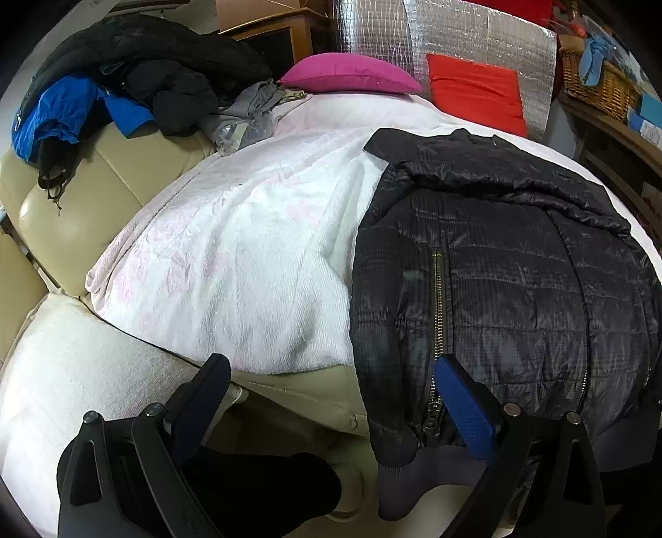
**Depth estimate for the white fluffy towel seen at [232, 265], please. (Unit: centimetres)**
Roughly 25.8 cm from the viewpoint.

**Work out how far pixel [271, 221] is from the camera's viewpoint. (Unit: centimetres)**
I'd say 28.8 cm.

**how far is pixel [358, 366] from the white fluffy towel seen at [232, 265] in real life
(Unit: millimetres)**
About 172 mm.

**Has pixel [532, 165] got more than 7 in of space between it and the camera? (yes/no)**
yes

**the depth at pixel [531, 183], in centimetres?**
The camera is 22.8 cm from pixel [531, 183].

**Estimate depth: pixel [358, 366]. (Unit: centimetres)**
16.5 cm.

